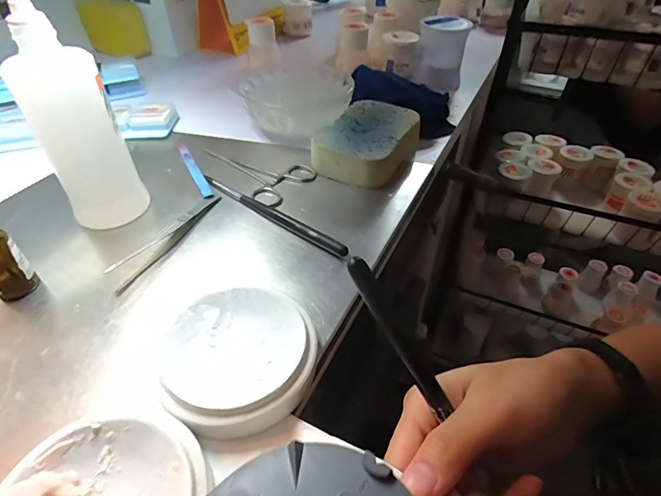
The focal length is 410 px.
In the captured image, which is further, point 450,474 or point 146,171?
point 146,171

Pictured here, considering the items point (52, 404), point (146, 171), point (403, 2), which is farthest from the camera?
point (403, 2)

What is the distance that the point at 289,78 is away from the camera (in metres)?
0.47

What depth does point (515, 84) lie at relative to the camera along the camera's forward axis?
90.6 cm

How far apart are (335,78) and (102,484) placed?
16.71 inches

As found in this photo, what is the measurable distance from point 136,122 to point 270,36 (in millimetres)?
237

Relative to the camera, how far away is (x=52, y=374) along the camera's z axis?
23.6 centimetres

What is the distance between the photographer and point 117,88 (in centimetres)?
52.4

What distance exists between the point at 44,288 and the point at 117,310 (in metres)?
0.06

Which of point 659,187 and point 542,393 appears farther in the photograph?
point 659,187

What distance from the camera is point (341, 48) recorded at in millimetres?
563

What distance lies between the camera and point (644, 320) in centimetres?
79.3

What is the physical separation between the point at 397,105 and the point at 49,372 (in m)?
0.38

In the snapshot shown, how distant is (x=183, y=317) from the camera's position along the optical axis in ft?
0.79

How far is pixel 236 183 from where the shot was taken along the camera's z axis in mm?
378

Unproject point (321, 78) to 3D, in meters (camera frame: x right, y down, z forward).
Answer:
(-0.010, -0.194, 0.465)

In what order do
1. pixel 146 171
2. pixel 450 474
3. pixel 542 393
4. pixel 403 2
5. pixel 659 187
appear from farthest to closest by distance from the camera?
pixel 659 187 > pixel 403 2 > pixel 146 171 > pixel 542 393 > pixel 450 474

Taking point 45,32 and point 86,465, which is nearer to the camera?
point 86,465

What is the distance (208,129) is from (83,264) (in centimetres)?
39.8

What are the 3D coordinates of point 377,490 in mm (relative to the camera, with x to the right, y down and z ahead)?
(13, 66, 111)

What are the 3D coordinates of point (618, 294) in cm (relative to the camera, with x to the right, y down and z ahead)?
(60.5, 9.7, 85.4)

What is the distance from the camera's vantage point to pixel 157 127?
44.7 cm

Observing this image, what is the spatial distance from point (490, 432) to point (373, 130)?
0.982 feet
